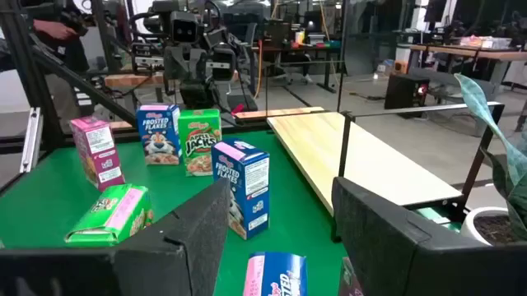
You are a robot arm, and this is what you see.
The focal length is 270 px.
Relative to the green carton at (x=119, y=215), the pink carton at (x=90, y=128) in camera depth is farther.
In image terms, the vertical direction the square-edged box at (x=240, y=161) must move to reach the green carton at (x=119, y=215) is down.
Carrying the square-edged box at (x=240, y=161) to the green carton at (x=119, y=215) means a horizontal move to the left in the frame.
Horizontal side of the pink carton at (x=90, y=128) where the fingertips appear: right
